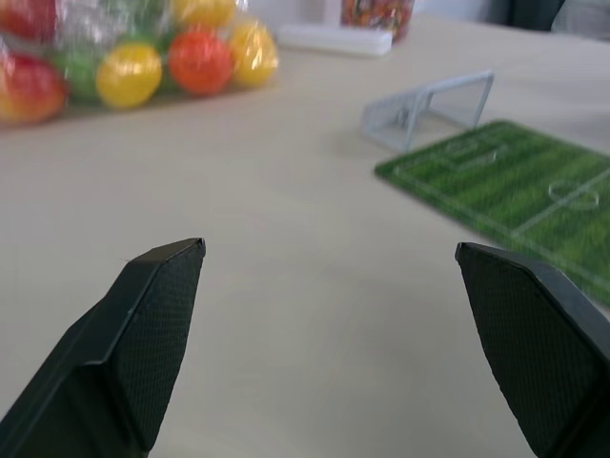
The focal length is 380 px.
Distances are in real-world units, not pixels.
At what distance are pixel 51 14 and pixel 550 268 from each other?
0.430m

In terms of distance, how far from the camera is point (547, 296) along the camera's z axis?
6.7 centimetres

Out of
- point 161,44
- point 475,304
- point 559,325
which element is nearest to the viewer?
point 559,325

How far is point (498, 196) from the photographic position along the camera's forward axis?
278mm

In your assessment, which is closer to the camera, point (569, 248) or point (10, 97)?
point (569, 248)

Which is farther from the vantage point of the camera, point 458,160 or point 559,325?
point 458,160

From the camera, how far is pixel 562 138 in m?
0.369

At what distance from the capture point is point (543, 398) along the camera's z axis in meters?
0.066

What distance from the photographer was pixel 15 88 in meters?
0.325

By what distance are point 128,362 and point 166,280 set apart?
0.060 ft

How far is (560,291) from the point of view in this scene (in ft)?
0.221

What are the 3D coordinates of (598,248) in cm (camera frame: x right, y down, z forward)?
(18.2, 1.1, 22.9)

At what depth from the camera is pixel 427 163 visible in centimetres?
31.5

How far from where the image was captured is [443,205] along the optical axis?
26.8 cm

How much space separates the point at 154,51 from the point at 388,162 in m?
0.268

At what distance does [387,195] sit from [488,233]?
0.077 m

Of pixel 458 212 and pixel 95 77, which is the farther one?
pixel 95 77

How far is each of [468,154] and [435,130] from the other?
0.055 metres

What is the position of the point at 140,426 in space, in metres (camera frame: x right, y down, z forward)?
(-0.028, 0.034, 0.064)

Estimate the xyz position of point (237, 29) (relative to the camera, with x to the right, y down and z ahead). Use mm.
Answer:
(-76, -228, 420)

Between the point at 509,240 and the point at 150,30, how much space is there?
38.3 centimetres

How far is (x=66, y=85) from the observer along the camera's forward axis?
0.352m

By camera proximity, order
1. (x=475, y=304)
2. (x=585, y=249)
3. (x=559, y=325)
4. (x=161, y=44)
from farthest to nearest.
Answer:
(x=161, y=44) > (x=585, y=249) > (x=475, y=304) > (x=559, y=325)
